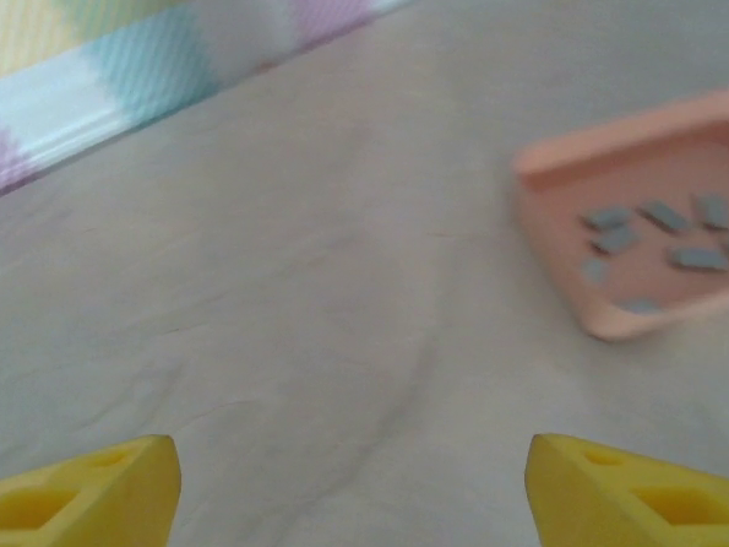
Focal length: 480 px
Question: Find the distance between the salmon tray at x=600, y=179 and the point at x=151, y=527. Measure in mm. Leave out the unit.
Answer: 349

Question: Can you tell me which is farther away, the salmon tray at x=600, y=179 or the point at x=246, y=391?
Answer: salmon tray at x=600, y=179

Question: Which is at a greater distance from the camera, the point at x=151, y=527 or the point at x=689, y=411?
Answer: point at x=689, y=411

Question: Let me know the depth of the point at x=369, y=0. Measure in mm. Leave out the unit.
Answer: 476

Question: Give me the depth of the point at x=79, y=351. Measure in mm. Leave out the unit.
Answer: 305

Question: How far does the point at x=279, y=42 lie from the point of view of this shot? Measure in mm. Leave out the unit.
Answer: 453

Question: Find the distance between the point at x=373, y=168 and the camera. Measure in mm. Leave out the unit.
Answer: 372

Question: how far the point at x=689, y=411 from the point at x=279, y=42
Measure in mm. Leave out the unit.
Answer: 432

